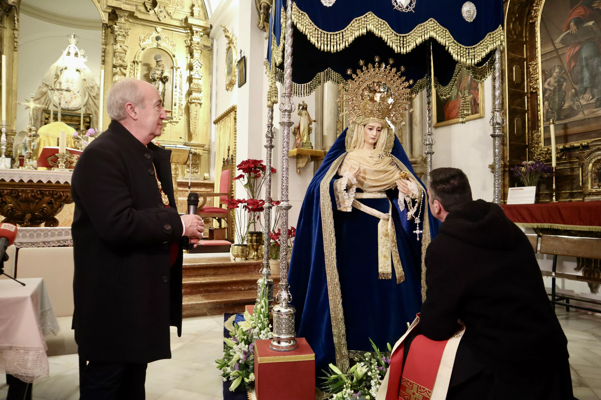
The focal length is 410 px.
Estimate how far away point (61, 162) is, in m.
4.137
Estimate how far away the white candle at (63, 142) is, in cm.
420.3
